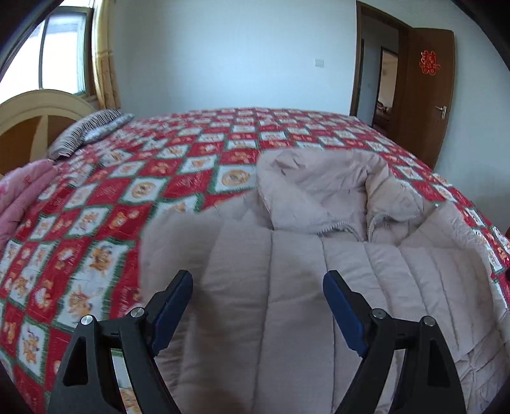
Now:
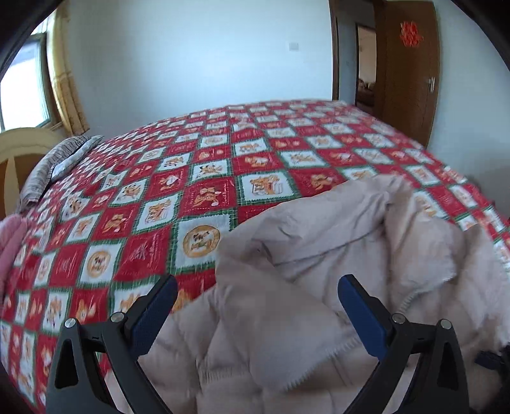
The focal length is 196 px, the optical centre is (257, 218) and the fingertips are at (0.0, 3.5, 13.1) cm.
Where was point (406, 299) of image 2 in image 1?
[377, 219]
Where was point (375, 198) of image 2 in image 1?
[359, 166]
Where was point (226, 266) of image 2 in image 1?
[259, 168]
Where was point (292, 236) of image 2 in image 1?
[300, 165]
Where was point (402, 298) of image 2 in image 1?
[373, 217]
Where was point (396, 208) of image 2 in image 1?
[373, 175]
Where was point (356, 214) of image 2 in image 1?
[344, 172]
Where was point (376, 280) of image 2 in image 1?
[356, 209]
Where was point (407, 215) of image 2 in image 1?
[380, 177]
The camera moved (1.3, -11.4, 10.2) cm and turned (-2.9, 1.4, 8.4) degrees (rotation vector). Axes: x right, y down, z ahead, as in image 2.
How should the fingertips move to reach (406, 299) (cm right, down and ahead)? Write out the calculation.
Match in image 1: (377, 219)
Lens distortion: too large to triangulate
Depth by eye ≈ 13.9 cm
Right of the camera ≈ 14.7 cm
Down from the camera ≈ 7.9 cm
From the fingertips = (right, down, depth) − fingertips = (14.7, 7.9, 13.9) − (0.0, 3.5, 13.1) = (14.7, 4.4, 0.8) cm
Is that point where the fingertips would close? no
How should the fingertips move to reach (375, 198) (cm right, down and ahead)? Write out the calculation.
Match in image 1: (359, 166)
Lens distortion: too large to triangulate
Depth by eye ≈ 21.5 cm
Right of the camera ≈ 15.0 cm
Down from the camera ≈ -2.6 cm
From the fingertips = (right, down, depth) − fingertips = (15.0, -2.6, 21.5) − (0.0, 3.5, 13.1) = (15.0, -6.1, 8.4) cm
Is that point where the fingertips would close? no
